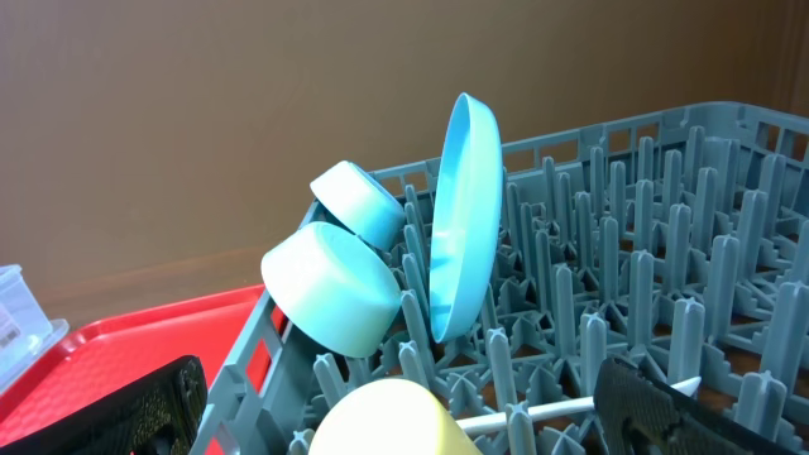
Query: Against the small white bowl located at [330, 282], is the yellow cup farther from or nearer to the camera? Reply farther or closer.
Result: closer
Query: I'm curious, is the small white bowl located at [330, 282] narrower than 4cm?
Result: no
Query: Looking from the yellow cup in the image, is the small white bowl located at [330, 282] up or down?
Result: up
